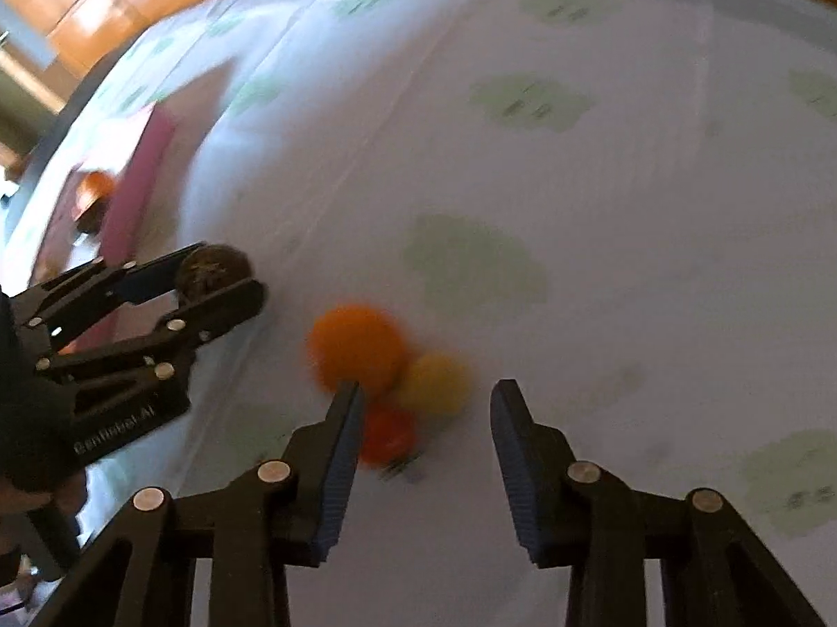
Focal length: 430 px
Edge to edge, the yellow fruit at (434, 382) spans 26 mm.
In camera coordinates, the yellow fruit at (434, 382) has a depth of 151 mm.
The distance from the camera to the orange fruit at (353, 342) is 152 mm.
